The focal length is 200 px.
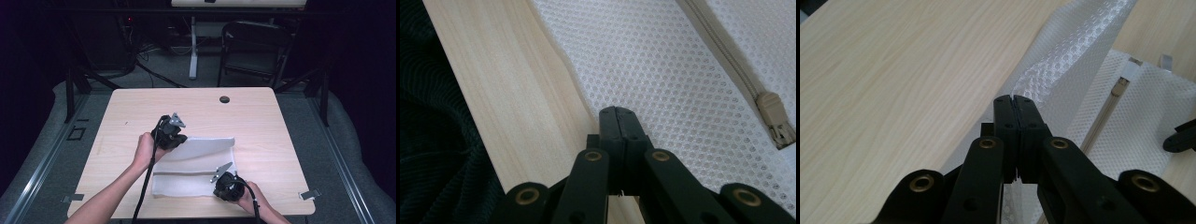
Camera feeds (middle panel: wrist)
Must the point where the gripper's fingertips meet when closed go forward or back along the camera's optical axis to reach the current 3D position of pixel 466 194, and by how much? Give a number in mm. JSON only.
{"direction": "forward", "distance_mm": 24}

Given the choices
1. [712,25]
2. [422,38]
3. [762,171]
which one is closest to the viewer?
[762,171]

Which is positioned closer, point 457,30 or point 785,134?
point 785,134

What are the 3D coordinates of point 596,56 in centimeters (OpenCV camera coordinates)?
(-0.1, -3.2, 11.8)

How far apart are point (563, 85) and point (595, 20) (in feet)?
0.145

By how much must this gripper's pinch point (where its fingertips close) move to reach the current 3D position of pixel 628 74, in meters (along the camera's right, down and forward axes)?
(0.009, -0.027, 0.003)

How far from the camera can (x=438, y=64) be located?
5.35 inches

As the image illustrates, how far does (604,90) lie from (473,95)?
79mm

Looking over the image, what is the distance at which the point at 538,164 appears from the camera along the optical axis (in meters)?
0.113

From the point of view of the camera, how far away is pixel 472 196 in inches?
5.38

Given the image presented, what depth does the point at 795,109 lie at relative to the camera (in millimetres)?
105

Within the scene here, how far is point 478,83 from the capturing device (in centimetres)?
12.3

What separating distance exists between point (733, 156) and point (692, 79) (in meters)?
0.044

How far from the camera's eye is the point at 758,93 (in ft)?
0.352

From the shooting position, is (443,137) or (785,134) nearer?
(785,134)

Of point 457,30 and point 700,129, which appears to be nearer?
point 700,129

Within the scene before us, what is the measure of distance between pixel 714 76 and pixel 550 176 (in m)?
0.106

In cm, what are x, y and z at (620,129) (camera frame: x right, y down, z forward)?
(0.9, 0.7, 7.7)

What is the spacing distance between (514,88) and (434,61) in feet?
0.218

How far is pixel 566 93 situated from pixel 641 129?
0.185ft

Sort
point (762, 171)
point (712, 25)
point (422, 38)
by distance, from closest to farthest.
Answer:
point (762, 171) → point (712, 25) → point (422, 38)

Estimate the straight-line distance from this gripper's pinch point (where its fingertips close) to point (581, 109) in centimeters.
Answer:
2.0

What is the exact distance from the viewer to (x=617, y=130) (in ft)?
0.245

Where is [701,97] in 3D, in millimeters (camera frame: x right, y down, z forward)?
(56, -8, 110)

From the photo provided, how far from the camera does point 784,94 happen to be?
10.6 centimetres

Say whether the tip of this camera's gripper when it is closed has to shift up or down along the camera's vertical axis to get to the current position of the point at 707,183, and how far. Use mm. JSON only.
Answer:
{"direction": "down", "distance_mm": 27}

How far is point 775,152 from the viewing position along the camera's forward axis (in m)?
0.102
